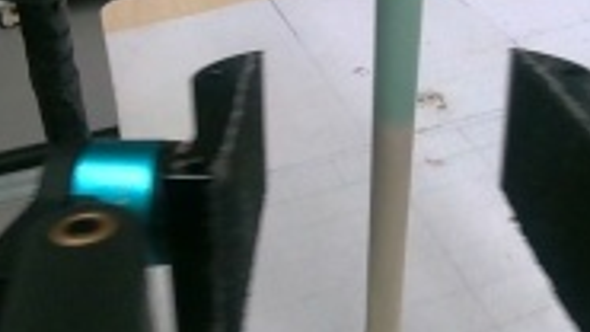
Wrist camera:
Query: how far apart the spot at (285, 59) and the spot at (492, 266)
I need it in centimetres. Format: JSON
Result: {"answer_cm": 20.5}
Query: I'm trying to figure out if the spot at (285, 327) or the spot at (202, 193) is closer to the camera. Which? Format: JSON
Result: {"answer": "spot at (202, 193)"}
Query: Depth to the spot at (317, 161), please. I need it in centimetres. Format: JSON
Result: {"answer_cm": 35.5}
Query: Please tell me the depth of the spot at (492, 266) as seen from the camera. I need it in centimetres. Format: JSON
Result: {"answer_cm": 29.0}
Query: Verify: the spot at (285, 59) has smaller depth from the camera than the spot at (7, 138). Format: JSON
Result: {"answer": true}
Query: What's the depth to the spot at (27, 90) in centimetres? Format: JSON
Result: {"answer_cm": 164.8}
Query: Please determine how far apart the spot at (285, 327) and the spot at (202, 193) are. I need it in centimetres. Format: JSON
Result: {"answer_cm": 20.7}
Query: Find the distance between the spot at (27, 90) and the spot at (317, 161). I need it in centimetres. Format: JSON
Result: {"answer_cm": 145.6}
